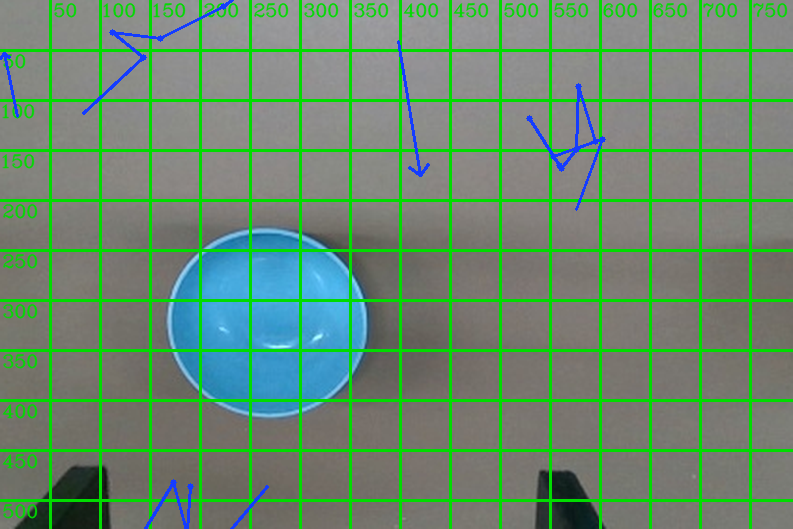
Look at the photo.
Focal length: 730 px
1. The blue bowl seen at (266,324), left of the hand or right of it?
Left.
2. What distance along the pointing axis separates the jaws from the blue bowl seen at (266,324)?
36.6 cm.
